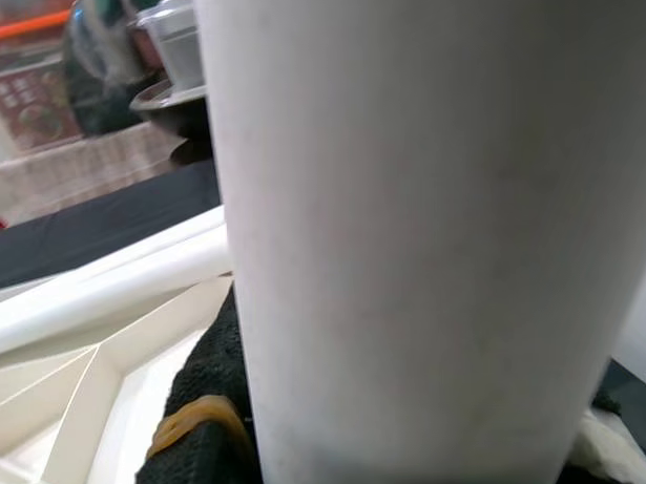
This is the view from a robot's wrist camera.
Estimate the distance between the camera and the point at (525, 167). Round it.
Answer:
about 4 cm
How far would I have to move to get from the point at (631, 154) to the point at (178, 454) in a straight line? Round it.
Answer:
about 7 cm
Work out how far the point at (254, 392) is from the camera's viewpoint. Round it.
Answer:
about 6 cm
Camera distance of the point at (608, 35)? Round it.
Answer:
about 4 cm
